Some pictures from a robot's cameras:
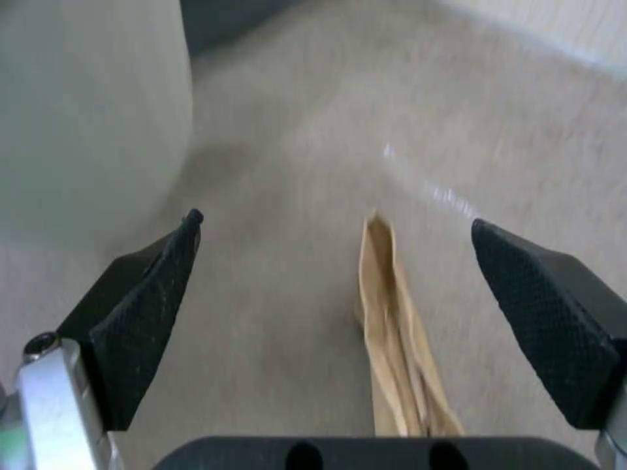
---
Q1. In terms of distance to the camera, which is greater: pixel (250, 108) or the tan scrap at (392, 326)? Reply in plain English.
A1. Between the tan scrap at (392, 326) and pixel (250, 108), the one that lies farther from the camera is pixel (250, 108).

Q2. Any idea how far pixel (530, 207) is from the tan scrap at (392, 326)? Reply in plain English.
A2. The direct distance between pixel (530, 207) and the tan scrap at (392, 326) works out to 24.4 centimeters.

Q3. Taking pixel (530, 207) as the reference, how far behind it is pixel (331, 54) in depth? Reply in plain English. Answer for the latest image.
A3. Pixel (331, 54) sits deeper in the scene than pixel (530, 207), by 19.8 centimeters.

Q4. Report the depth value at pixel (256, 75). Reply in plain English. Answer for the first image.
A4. The depth of pixel (256, 75) is 54.5 centimeters.

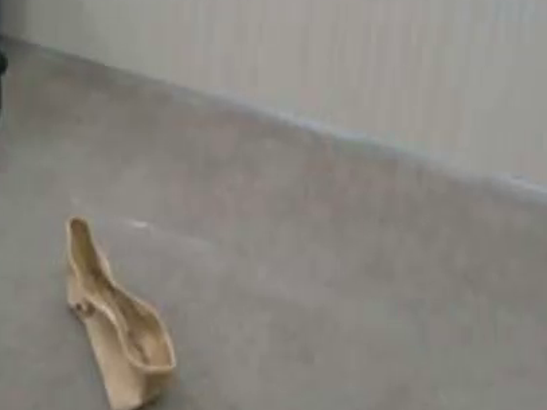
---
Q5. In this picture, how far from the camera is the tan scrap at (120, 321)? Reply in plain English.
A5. The image puts the tan scrap at (120, 321) at a depth of 73.0 centimeters.

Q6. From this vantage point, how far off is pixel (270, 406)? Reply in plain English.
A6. Measured from the camera, pixel (270, 406) is 73.3 centimeters away.

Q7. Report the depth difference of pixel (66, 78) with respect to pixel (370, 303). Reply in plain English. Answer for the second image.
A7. The range offset of pixel (66, 78) beyond pixel (370, 303) is 37.2 centimeters.

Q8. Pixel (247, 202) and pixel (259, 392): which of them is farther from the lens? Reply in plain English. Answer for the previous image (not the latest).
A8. Depth comparison of pixel (247, 202) and pixel (259, 392): the farther is pixel (247, 202).

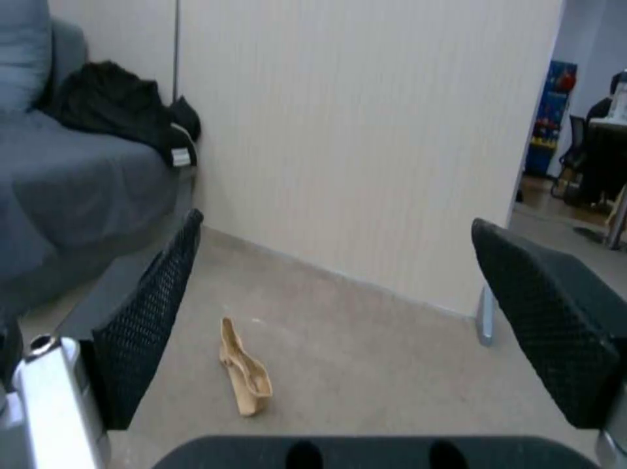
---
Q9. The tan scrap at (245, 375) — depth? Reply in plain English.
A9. Measured from the camera, the tan scrap at (245, 375) is 69.1 centimeters away.

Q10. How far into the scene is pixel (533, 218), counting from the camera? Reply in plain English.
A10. The scene depth at pixel (533, 218) is 302.3 centimeters.

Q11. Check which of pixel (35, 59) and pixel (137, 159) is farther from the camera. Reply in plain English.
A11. Seen from the camera, of pixel (35, 59) and pixel (137, 159) the further one is pixel (35, 59).

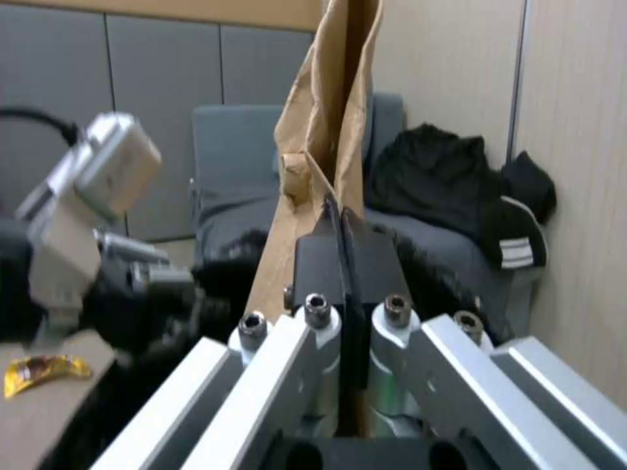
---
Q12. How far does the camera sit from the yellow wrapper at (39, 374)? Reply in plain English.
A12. In camera coordinates, the yellow wrapper at (39, 374) has a depth of 78.3 centimeters.

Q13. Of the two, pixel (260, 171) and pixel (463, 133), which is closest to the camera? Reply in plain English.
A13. In the depth comparison of pixel (260, 171) and pixel (463, 133), the closer one is pixel (463, 133).

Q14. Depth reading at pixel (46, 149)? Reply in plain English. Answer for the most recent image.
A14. The image puts pixel (46, 149) at a depth of 139.2 centimeters.

